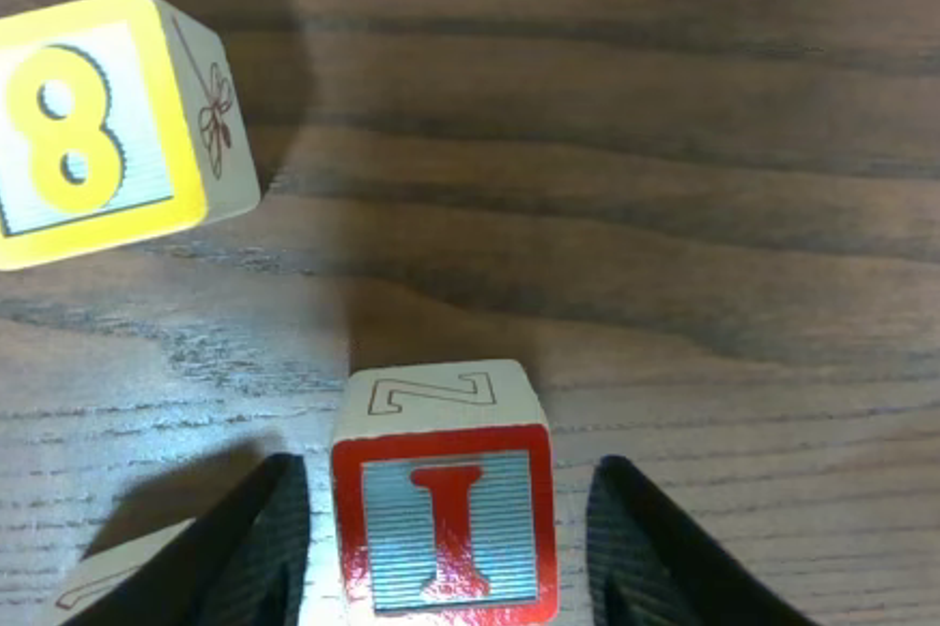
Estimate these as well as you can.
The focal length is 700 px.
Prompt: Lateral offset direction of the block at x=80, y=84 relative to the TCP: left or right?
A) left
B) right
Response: A) left

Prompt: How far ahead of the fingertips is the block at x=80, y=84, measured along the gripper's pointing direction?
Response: 1.4 cm

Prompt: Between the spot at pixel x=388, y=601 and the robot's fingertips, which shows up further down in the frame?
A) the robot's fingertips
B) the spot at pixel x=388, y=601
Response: B) the spot at pixel x=388, y=601

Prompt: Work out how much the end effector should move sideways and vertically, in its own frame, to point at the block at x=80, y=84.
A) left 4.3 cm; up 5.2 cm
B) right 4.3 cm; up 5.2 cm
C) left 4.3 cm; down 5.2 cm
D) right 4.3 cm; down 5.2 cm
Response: A) left 4.3 cm; up 5.2 cm

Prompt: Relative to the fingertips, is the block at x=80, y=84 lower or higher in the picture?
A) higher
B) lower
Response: A) higher

